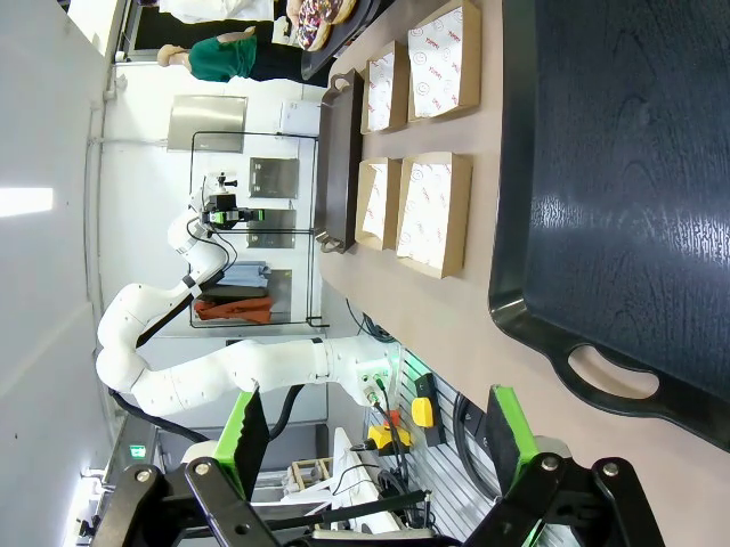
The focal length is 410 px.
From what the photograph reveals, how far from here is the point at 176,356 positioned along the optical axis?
13.058 feet

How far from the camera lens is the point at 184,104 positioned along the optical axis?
3590 mm

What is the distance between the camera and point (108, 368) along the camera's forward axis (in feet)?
2.611

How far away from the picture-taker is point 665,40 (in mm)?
194

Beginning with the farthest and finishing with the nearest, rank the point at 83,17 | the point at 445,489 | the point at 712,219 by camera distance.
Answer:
the point at 83,17
the point at 445,489
the point at 712,219

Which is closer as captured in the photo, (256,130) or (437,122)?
(437,122)

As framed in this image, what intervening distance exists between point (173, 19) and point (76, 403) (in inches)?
151.65

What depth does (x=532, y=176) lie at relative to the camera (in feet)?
1.129

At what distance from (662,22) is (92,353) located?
14.159 feet

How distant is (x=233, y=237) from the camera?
3.979 metres

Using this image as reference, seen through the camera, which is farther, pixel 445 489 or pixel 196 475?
pixel 445 489

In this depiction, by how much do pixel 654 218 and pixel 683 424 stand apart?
134mm

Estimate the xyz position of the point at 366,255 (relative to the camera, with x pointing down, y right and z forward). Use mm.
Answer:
(-51, -7, 775)

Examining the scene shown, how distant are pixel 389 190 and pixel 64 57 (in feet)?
10.672

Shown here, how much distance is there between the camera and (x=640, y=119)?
22.9cm

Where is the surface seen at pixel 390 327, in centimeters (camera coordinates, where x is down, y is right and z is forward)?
(7.3, 3.3, 66.8)

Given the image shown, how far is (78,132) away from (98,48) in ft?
3.113

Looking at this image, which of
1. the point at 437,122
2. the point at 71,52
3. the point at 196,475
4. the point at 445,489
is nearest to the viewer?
the point at 196,475

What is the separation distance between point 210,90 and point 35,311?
267.3 cm

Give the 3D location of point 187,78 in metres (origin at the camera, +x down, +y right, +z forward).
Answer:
(-2.069, -1.844, 3.546)

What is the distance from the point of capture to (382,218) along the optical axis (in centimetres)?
61.7

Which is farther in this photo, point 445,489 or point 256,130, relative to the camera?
point 256,130

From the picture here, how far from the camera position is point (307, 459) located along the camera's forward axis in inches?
174.34
